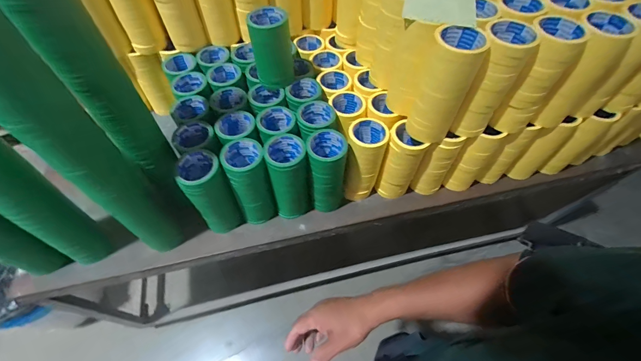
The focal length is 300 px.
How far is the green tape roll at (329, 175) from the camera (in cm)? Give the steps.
Endpoints: (324, 129), (335, 210)
Actual size ≈ 21.1 cm
Apparent size = sqrt((335 - 324)^2 + (210 - 129)^2) = 82 px
Distance from the camera = focal length * actual size / apparent size = 300 * 21.1 / 82 = 77.2 cm
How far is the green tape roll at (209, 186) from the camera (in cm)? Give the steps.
Endpoints: (189, 152), (226, 232)
Actual size ≈ 21.9 cm
Apparent size = sqrt((226 - 189)^2 + (232 - 152)^2) = 88 px
Distance from the camera = focal length * actual size / apparent size = 300 * 21.9 / 88 = 74.7 cm
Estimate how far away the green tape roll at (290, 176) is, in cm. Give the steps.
Endpoints: (280, 135), (300, 215)
Actual size ≈ 21.2 cm
Apparent size = sqrt((300 - 280)^2 + (215 - 135)^2) = 82 px
Distance from the camera = focal length * actual size / apparent size = 300 * 21.2 / 82 = 77.6 cm
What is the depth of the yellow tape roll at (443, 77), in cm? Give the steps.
Endpoints: (467, 27), (422, 142)
Actual size ≈ 26.0 cm
Apparent size = sqrt((467 - 422)^2 + (142 - 27)^2) = 123 px
Distance from the camera = focal length * actual size / apparent size = 300 * 26.0 / 123 = 63.4 cm
